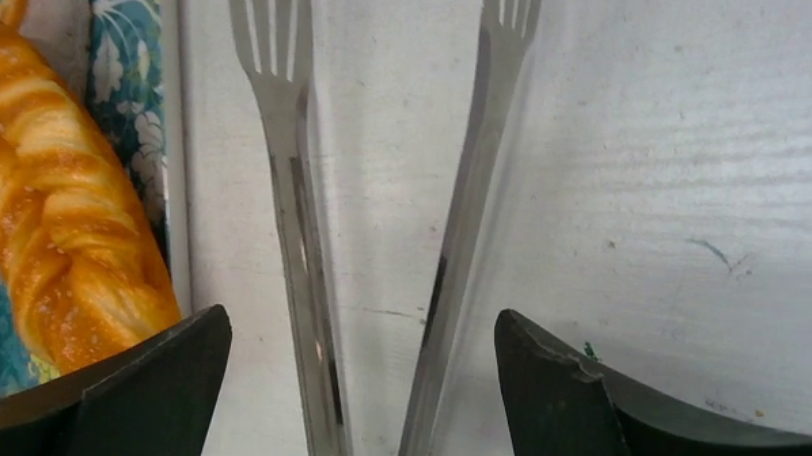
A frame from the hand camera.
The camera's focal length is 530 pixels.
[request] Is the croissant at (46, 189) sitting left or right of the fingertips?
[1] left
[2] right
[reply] [1]
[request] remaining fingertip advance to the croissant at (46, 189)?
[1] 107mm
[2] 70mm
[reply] [1]
